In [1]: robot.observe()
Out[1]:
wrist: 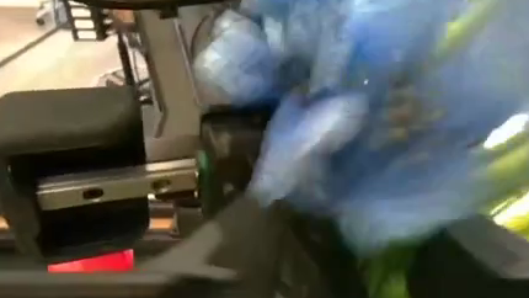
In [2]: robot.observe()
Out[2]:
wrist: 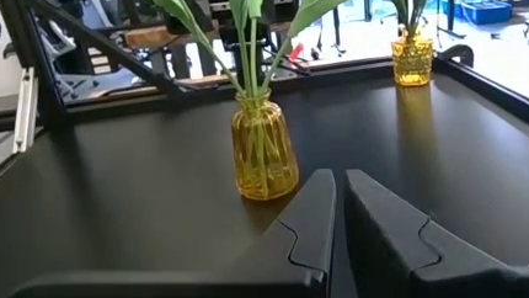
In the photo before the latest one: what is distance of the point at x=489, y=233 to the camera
Estimated at 0.067 m.

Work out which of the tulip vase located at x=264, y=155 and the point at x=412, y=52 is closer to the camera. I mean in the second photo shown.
Should be the tulip vase located at x=264, y=155.

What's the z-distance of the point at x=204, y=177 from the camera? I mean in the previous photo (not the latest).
Roughly 0.133 m from the viewpoint.

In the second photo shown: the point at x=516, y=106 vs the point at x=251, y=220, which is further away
The point at x=516, y=106 is the more distant one.

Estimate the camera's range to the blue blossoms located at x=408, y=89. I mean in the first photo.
The blue blossoms located at x=408, y=89 sits about 0.079 m away.

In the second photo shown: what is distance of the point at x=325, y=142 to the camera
The point at x=325, y=142 sits about 0.522 m away.

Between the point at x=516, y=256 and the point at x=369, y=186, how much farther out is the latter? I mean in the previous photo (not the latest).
Approximately 0.030 m.

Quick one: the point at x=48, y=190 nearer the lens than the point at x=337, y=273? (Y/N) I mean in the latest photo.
N.

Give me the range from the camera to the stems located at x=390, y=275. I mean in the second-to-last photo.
Around 0.095 m.

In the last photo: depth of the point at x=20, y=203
About 0.505 m.

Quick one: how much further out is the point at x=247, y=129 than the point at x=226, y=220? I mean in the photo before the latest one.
The point at x=247, y=129 is farther by 0.039 m.

